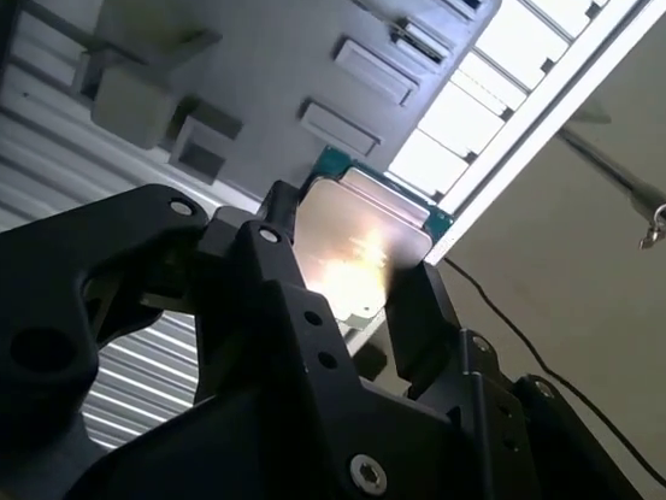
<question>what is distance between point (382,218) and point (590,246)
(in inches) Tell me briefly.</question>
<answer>The Euclidean distance from point (382,218) to point (590,246) measures 55.6 inches.</answer>
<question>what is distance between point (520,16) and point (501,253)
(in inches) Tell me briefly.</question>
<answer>The Euclidean distance from point (520,16) to point (501,253) measures 44.5 inches.</answer>
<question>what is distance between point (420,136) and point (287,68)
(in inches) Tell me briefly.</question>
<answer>The Euclidean distance from point (420,136) to point (287,68) measures 4.3 inches.</answer>
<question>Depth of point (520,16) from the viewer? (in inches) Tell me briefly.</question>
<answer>The camera depth at point (520,16) is 12.3 inches.</answer>
